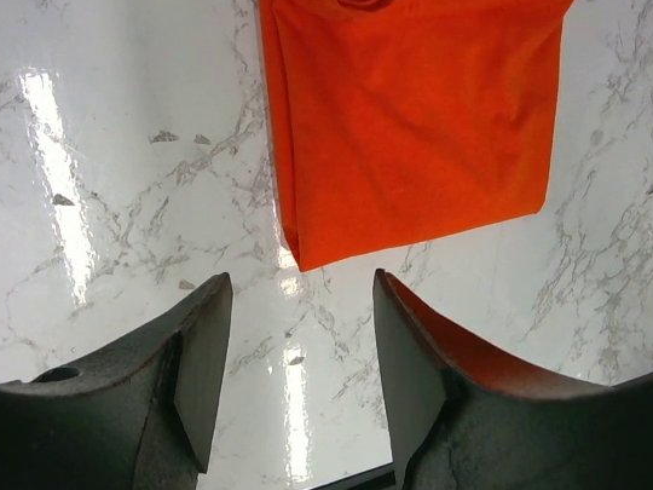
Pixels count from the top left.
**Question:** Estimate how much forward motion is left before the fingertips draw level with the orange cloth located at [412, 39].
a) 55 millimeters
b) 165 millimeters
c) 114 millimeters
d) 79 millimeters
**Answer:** b

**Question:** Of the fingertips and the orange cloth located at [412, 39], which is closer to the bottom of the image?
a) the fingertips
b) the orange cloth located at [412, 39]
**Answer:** a

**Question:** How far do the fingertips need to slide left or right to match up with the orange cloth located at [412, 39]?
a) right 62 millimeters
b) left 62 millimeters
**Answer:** a

